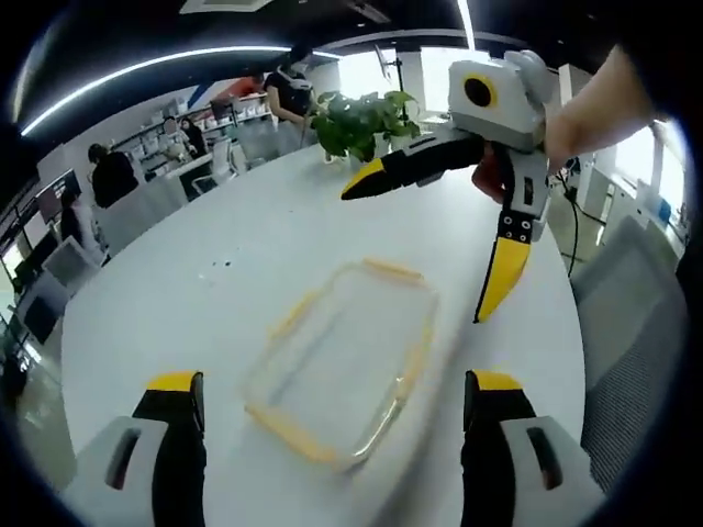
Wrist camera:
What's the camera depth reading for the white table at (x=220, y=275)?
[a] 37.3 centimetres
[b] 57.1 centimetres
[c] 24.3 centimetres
a

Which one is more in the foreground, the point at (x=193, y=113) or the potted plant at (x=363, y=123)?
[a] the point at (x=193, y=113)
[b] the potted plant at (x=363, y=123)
b

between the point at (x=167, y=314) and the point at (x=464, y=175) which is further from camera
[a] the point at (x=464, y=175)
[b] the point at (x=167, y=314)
a

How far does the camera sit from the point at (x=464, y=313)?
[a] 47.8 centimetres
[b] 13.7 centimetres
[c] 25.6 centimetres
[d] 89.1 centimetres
c

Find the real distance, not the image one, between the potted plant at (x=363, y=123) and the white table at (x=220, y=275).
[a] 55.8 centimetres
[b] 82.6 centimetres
a

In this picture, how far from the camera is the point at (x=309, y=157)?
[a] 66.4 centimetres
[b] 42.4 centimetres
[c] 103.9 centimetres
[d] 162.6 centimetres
c

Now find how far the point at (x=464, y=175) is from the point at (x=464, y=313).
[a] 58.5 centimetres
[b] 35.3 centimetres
a

